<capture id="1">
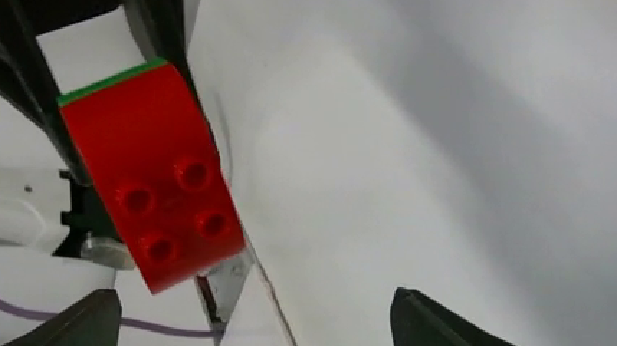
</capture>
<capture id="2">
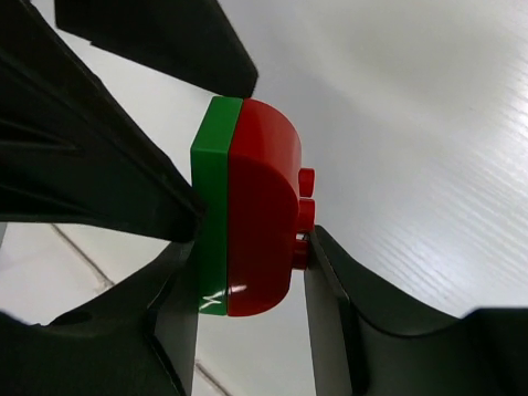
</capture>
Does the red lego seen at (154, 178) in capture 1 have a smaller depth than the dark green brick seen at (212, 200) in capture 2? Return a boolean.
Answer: False
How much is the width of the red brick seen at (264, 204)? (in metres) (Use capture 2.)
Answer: Roughly 0.024 m.
